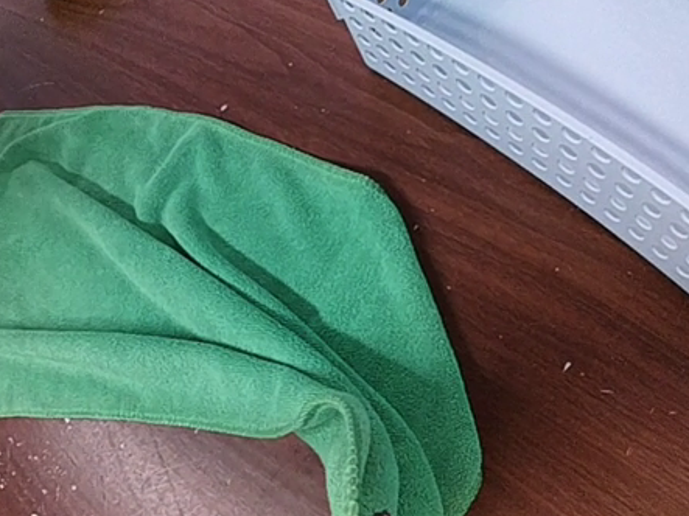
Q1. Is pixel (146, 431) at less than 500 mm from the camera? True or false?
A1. true

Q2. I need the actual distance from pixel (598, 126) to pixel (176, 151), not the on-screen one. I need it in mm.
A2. 256 mm

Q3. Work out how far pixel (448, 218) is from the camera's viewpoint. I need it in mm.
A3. 276 mm

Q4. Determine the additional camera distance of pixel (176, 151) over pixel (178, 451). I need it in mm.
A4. 52 mm

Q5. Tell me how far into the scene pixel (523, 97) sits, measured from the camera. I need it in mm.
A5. 196 mm

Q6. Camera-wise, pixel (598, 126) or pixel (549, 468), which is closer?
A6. pixel (549, 468)

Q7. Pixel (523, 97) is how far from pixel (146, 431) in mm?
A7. 262 mm

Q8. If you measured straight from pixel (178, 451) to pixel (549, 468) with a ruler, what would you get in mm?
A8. 197 mm

